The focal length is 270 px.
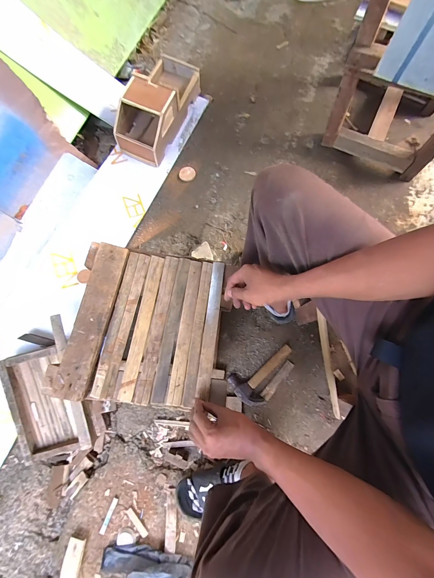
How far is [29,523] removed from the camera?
0.764 meters

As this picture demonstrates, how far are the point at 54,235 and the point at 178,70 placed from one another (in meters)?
0.794

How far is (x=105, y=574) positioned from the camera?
711mm

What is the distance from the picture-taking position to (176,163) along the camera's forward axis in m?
1.030

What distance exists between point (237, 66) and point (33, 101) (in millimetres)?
779

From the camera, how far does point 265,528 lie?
0.346 meters

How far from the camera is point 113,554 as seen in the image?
2.331 feet

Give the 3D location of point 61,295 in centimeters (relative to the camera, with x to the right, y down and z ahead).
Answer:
(-50.8, 2.2, 86.6)

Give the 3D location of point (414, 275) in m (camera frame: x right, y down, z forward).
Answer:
(0.254, -0.018, 0.341)

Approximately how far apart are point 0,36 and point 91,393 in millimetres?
1079

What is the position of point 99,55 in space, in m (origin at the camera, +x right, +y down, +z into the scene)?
(-0.448, -0.894, 1.016)

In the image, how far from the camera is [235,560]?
0.320 metres

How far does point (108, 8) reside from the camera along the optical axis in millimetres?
1021

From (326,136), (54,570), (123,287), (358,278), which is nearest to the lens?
(358,278)

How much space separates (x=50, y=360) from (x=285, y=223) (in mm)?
775

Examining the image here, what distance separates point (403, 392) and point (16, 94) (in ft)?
4.171

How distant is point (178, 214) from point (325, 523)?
2.970ft

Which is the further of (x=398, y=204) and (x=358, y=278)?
(x=398, y=204)

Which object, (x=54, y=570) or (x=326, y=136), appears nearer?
(x=54, y=570)

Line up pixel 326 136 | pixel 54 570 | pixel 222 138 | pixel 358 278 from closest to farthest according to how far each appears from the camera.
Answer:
pixel 358 278 → pixel 54 570 → pixel 326 136 → pixel 222 138

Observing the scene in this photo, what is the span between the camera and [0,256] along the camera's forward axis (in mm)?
855

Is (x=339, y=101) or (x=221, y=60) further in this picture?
(x=221, y=60)

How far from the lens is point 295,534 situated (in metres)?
0.339
